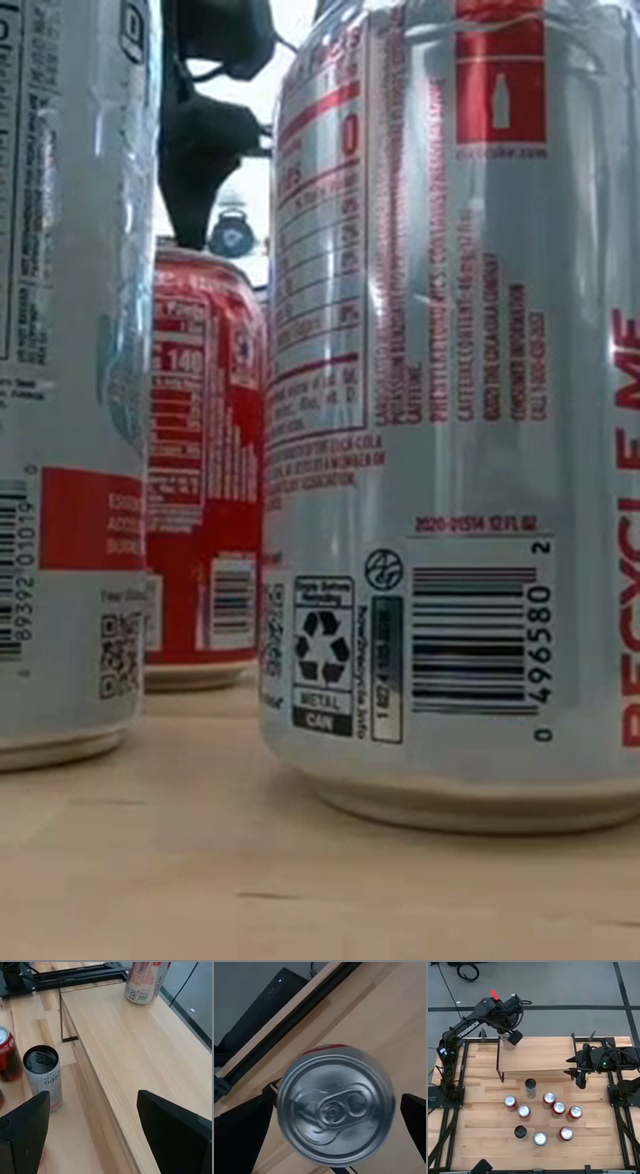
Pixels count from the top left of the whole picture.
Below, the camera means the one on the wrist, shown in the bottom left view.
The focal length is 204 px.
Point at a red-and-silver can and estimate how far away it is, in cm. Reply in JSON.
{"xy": [146, 977], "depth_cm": 35.5}
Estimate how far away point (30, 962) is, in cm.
75.8
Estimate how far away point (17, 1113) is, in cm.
7.6
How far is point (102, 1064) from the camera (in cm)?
31.9
